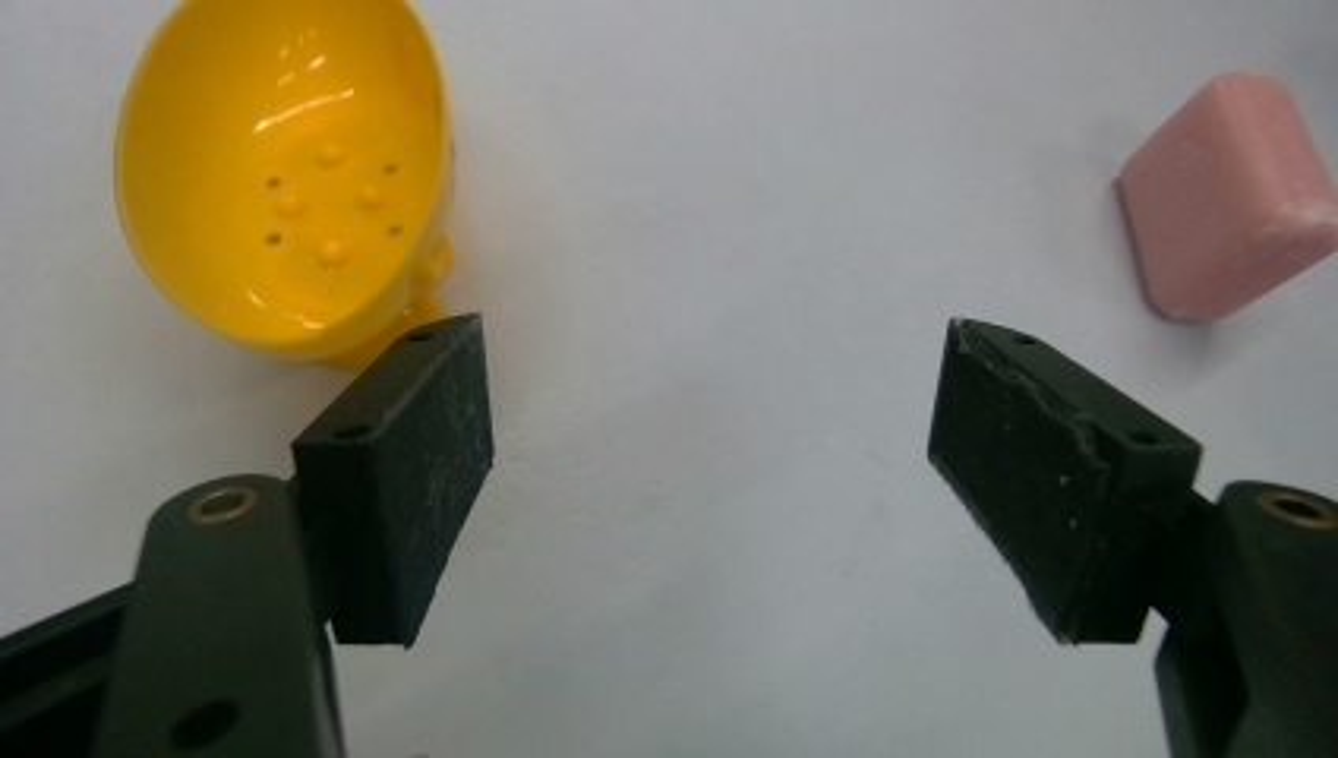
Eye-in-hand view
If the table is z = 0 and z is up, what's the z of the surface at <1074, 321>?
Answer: 0.000 m.
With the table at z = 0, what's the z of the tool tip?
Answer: 0.087 m.
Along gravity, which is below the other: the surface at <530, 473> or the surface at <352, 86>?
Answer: The surface at <530, 473>.
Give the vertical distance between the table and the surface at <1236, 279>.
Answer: 0.029 m.
